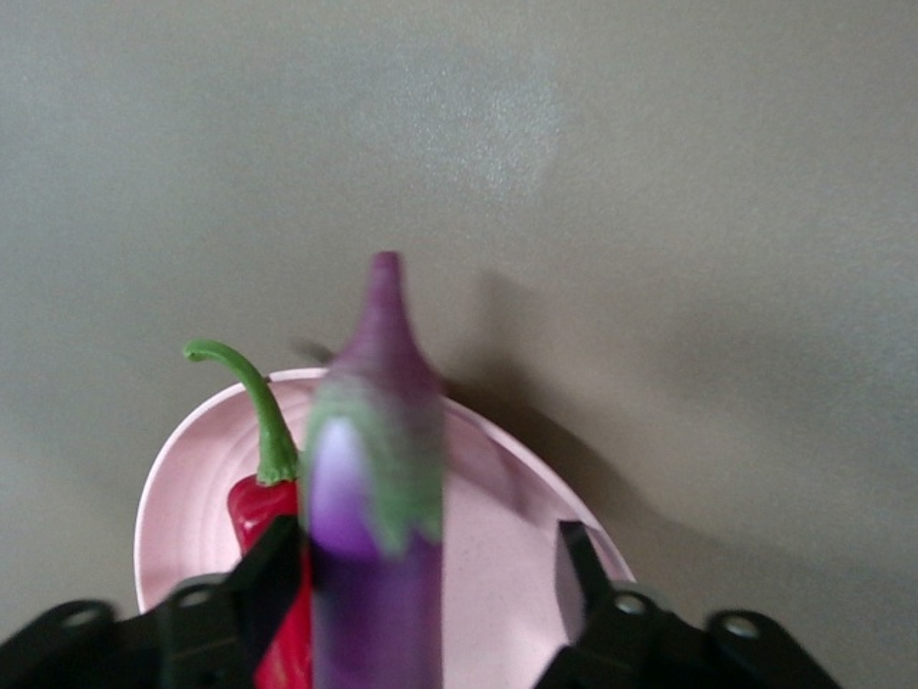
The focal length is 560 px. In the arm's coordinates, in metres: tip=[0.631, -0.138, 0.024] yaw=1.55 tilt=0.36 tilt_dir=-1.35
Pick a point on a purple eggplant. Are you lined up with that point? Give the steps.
Purple eggplant: pixel (375, 452)
Where the gripper would land: (428, 561)
Gap right in the picture ≈ 0.000 m
Gap up in the picture ≈ 0.043 m
Picture right, in the arm's axes = (cos(yaw), sin(yaw)) = (cos(1.55), sin(1.55)) = (0.021, 1.000)
Picture up, in the arm's axes = (-sin(yaw), cos(yaw)) = (-1.000, 0.021)
Move = gap right · picture right + gap up · picture up = 0.000 · (0.021, 1.000) + 0.043 · (-1.000, 0.021) = (-0.043, 0.001) m
Target = tip + move = (0.631, -0.138) + (-0.043, 0.001) = (0.588, -0.137) m
Length of the move = √((-0.043)² + 0.001²) = 0.043 m
Lined up (within 0.02 m)? 0.043 ≥ 0.02, so no
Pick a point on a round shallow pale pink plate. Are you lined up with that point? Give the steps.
Round shallow pale pink plate: pixel (508, 501)
Where the gripper would land: (428, 561)
Gap right in the picture ≈ 0.019 m
Gap up in the picture ≈ 0.011 m
Picture right, in the arm's axes = (cos(yaw), sin(yaw)) = (cos(1.55), sin(1.55)) = (0.021, 1.000)
Picture up, in the arm's axes = (-sin(yaw), cos(yaw)) = (-1.000, 0.021)
Move = gap right · picture right + gap up · picture up = 0.019 · (0.021, 1.000) + 0.011 · (-1.000, 0.021) = (-0.011, 0.019) m
Target = tip + move = (0.631, -0.138) + (-0.011, 0.019) = (0.620, -0.119) m
Length of the move = √((-0.011)² + 0.019²) = 0.022 m
Lined up (within 0.02 m)? 0.022 ≥ 0.02, so no
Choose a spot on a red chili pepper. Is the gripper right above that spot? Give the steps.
Red chili pepper: pixel (263, 495)
Where the gripper would land: (428, 561)
Gap right in the picture ≈ -0.050 m
Gap up in the picture ≈ 0.018 m
Picture right, in the arm's axes = (cos(yaw), sin(yaw)) = (cos(1.55), sin(1.55)) = (0.021, 1.000)
Picture up, in the arm's axes = (-sin(yaw), cos(yaw)) = (-1.000, 0.021)
Move = gap right · picture right + gap up · picture up = -0.050 · (0.021, 1.000) + 0.018 · (-1.000, 0.021) = (-0.019, -0.050) m
Target = tip + move = (0.631, -0.138) + (-0.019, -0.050) = (0.612, -0.188) m
Length of the move = √((-0.019)² + (-0.050)²) = 0.053 m
Lined up (within 0.02 m)? 0.053 ≥ 0.02, so no
